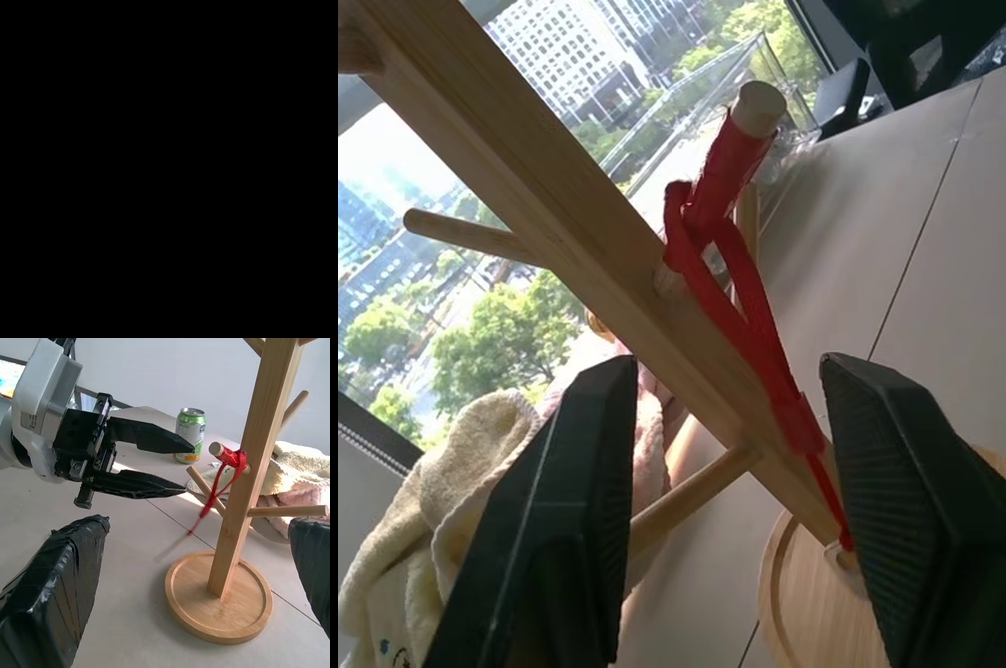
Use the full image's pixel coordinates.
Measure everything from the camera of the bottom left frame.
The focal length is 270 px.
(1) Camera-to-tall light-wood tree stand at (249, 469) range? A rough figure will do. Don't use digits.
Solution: two hundred sixteen millimetres
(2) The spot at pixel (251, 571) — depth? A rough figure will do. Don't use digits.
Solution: three hundred fifty-five millimetres
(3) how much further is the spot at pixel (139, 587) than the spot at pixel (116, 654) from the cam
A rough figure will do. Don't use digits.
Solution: seventy millimetres
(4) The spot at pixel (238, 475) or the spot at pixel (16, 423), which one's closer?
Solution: the spot at pixel (16, 423)
